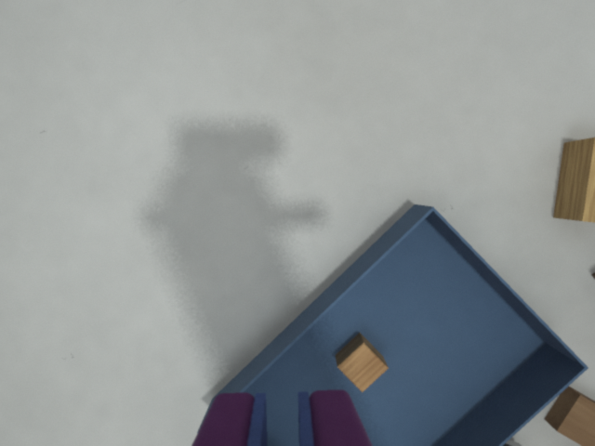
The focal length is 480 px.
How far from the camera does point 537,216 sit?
39.5 centimetres

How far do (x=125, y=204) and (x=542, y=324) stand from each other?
0.336 m

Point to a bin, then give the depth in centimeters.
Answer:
(427, 340), 40.1 centimeters

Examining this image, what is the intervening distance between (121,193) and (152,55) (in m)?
0.116

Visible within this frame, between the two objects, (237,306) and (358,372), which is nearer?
(358,372)

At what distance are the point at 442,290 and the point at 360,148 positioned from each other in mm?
136

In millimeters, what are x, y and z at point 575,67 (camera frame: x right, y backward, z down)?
(224, -386, -126)

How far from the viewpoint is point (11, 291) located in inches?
16.01

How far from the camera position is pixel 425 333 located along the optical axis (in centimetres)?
40.0

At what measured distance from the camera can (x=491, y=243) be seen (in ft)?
1.302

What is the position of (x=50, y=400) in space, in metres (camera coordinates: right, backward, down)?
(-0.213, -0.413, 0.154)

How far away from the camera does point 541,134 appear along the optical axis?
0.390 metres

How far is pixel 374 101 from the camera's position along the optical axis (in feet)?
1.280

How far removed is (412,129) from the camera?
15.41 inches

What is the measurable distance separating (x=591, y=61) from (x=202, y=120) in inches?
12.54

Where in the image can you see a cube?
[361,362]

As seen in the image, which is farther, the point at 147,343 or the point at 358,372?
the point at 147,343

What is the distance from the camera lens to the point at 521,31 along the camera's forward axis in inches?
15.13
